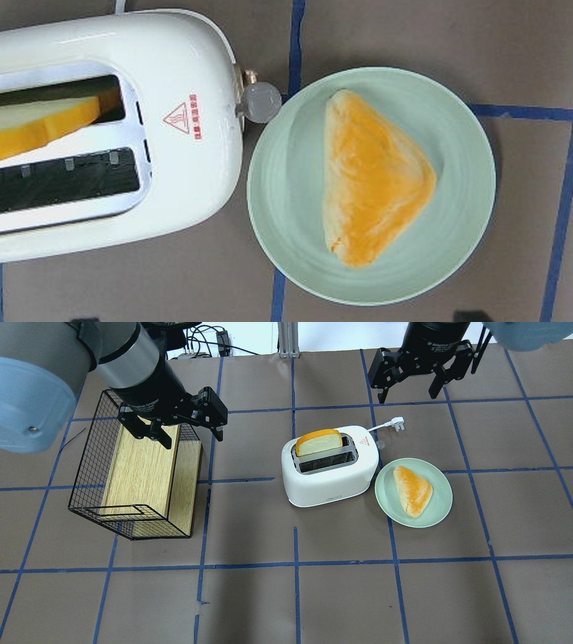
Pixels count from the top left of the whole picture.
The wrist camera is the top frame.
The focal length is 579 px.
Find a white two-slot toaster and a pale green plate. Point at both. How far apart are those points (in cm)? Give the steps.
White two-slot toaster: at (40, 56), depth ≈ 31.4 cm
Pale green plate: at (452, 247), depth ≈ 48.6 cm
Difference across the image ≈ 32.2 cm
Depth difference = 48.6 - 31.4 = 17.2 cm
Straight-line distance = √(difference across the image² + depth difference²) = √(32.2² + 17.2²) = 36.5 cm
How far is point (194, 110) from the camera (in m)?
0.317
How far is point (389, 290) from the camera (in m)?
0.488
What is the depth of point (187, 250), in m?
0.501
